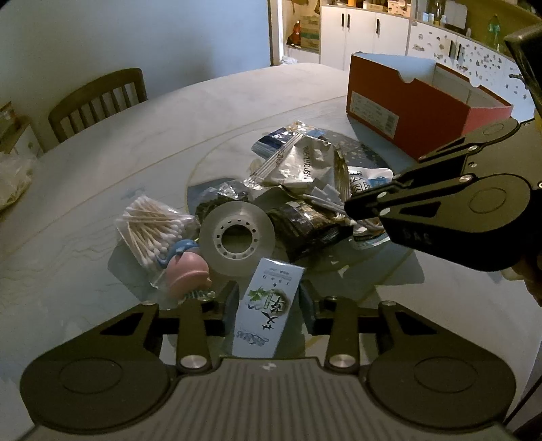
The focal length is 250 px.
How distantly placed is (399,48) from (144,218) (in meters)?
2.28

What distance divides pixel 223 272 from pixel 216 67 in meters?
1.27

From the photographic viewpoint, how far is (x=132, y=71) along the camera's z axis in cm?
82.2

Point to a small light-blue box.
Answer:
(268,299)

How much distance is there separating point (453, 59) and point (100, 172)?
2157 mm

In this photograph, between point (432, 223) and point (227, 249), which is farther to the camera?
point (227, 249)

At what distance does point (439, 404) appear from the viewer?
0.04 metres

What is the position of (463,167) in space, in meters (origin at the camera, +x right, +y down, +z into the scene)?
(0.107, -0.032, 0.105)

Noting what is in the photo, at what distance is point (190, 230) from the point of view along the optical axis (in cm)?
22.2

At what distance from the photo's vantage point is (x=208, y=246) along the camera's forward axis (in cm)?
19.3

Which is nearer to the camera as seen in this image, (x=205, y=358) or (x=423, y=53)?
(x=205, y=358)

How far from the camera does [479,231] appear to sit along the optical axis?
0.07 meters

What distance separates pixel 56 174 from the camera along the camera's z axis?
0.33 meters

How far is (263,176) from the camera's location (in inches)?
10.49

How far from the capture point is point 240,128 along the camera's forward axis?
0.36 metres

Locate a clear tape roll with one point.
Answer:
[237, 234]

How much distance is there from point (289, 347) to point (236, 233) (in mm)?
98

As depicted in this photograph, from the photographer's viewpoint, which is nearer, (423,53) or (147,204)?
(147,204)

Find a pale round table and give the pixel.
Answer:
(102, 190)

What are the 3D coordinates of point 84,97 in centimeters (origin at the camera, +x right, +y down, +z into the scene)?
(-76.9, -54.0, 75.4)

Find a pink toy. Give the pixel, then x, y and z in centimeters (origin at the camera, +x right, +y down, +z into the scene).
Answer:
[188, 275], at (-5.6, 3.4, 17.0)

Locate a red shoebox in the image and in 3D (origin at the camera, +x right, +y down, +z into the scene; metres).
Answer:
(417, 105), at (0.193, -0.156, 0.261)
